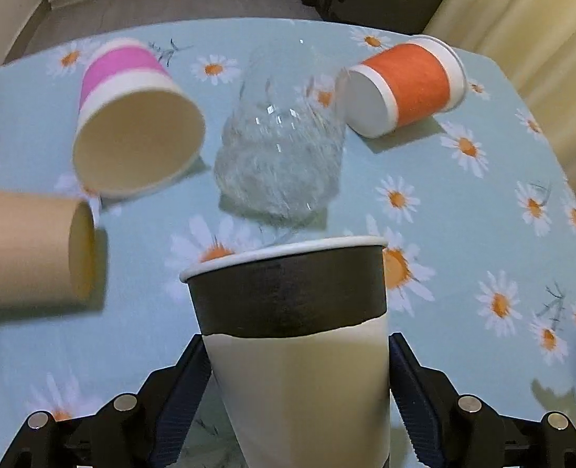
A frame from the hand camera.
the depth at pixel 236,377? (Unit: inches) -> I'd say 3.4 in.
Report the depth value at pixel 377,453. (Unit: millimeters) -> About 87 mm.
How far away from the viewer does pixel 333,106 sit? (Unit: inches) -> Close to 6.4 in.
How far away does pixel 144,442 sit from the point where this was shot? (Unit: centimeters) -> The camera is 6.1 cm from pixel 144,442.
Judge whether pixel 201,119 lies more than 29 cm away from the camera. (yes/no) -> No
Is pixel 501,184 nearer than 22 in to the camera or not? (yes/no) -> Yes
